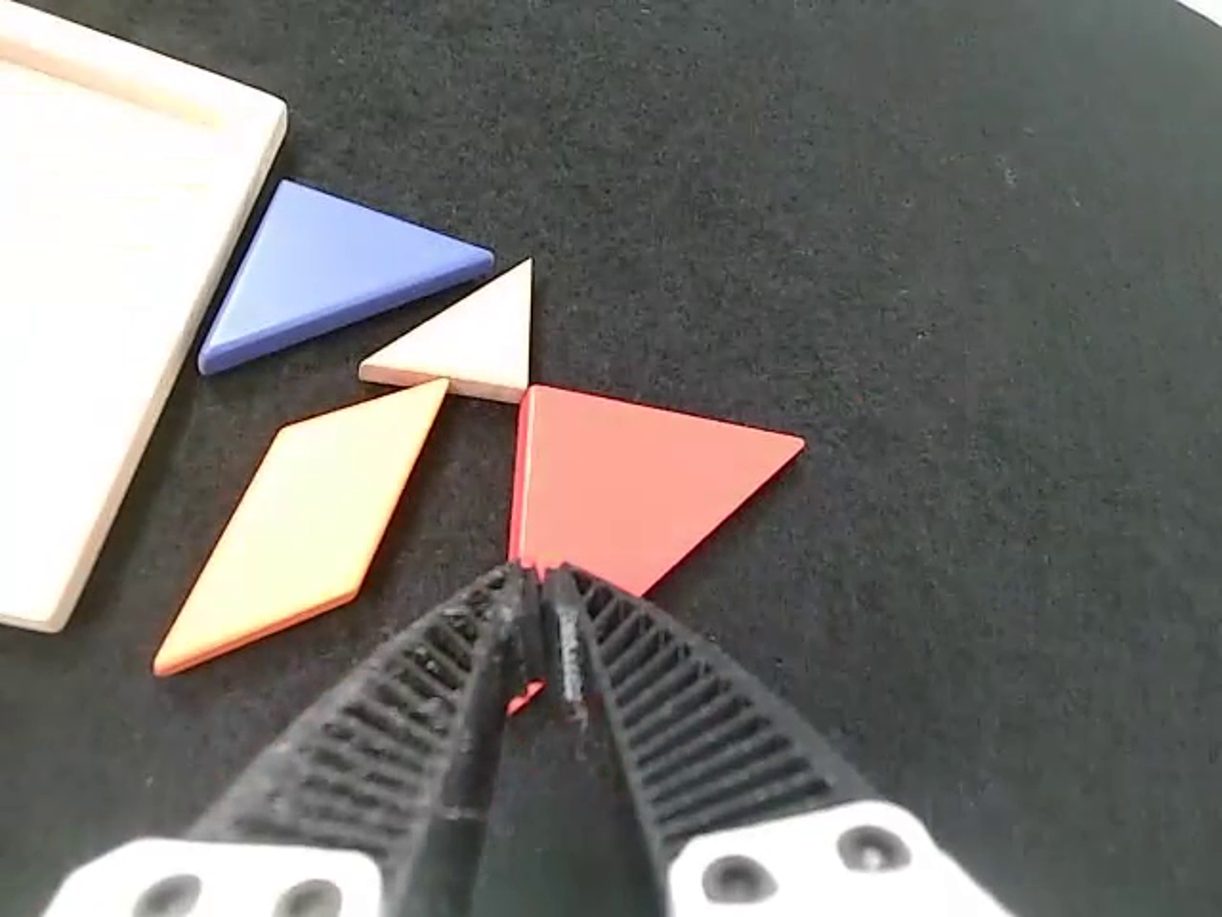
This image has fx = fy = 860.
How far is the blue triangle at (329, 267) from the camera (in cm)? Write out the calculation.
Real span ≈ 3.2 cm
Edge pixels: (299, 184), (350, 324)
Span in pixels = √((350 − 299)² + (324 − 184)²) = 149 px
Distance from the camera = focal length × real span ÷ span in pixels = 860 × 3.2 ÷ 149 = 18.5 cm
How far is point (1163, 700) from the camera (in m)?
0.213
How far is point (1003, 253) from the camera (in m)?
0.256
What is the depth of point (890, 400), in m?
0.221
